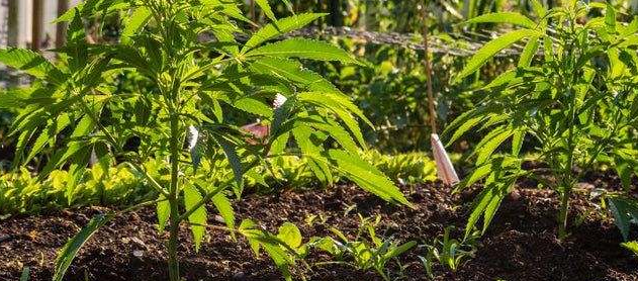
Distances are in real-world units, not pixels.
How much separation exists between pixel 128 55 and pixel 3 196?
158 cm

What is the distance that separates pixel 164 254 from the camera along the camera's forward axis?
3298mm

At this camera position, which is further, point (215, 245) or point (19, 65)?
point (215, 245)

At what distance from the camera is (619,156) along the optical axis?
3.23 meters

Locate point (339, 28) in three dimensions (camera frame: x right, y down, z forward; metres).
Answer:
(0.10, -0.54, 5.40)

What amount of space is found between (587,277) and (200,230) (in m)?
1.08

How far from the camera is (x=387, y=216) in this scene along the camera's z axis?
12.4 ft

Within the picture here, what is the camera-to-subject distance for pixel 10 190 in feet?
12.9

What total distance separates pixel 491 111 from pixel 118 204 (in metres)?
1.61

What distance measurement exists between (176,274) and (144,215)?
1102mm

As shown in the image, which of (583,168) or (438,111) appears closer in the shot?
(583,168)

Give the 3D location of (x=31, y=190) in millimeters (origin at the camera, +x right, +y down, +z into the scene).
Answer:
(-1009, 175, 3985)

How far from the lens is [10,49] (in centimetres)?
264

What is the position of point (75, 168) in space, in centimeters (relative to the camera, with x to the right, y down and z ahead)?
(-59, 7, 276)

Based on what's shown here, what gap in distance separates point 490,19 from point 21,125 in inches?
49.8

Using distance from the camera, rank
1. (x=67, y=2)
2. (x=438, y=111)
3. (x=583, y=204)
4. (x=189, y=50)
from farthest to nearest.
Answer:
(x=67, y=2) → (x=438, y=111) → (x=583, y=204) → (x=189, y=50)

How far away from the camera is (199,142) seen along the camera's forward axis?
7.77 feet

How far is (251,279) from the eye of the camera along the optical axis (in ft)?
10.0

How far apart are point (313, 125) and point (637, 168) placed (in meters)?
1.09

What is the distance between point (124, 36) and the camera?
8.90 ft

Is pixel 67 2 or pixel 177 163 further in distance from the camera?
pixel 67 2

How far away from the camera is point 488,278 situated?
9.99 feet

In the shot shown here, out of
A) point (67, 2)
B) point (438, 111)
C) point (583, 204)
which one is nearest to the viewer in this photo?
point (583, 204)
